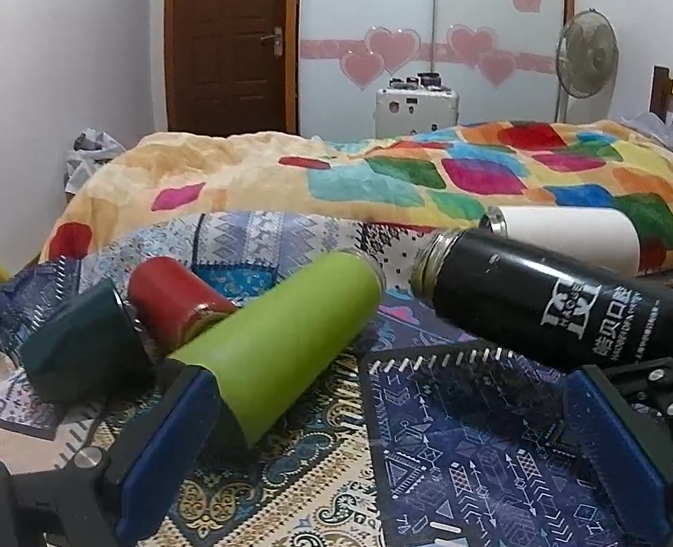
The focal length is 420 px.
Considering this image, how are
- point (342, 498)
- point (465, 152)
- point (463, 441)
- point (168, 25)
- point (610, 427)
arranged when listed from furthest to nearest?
point (168, 25)
point (465, 152)
point (463, 441)
point (342, 498)
point (610, 427)

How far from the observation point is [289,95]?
195.0cm

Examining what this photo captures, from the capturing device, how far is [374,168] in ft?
2.317

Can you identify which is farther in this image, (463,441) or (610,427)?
(463,441)

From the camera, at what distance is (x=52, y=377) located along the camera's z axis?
0.222m

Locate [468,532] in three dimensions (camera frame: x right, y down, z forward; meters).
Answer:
(0.057, 0.123, 0.162)

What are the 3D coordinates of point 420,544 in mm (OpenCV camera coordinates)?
(34, 125, 160)

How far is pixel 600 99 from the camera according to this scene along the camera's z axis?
1.665 metres

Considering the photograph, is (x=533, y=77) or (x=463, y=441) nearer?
(x=463, y=441)

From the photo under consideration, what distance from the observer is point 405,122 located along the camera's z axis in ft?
5.572

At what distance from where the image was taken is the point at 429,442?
8.56 inches

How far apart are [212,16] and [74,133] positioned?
1292 millimetres

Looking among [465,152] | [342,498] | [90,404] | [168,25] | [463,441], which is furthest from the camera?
[168,25]

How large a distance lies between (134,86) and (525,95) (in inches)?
90.62

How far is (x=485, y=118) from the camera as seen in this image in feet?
6.695

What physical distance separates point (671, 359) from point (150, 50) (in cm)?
302.4

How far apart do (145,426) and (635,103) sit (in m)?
2.056

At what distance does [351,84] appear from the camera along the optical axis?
1.983 metres

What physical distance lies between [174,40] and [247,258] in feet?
8.356

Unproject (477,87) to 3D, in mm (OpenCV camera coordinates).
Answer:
(725, -982, 1963)

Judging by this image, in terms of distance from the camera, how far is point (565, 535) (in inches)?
5.80

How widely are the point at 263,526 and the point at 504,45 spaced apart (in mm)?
2323

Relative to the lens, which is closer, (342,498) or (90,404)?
(342,498)
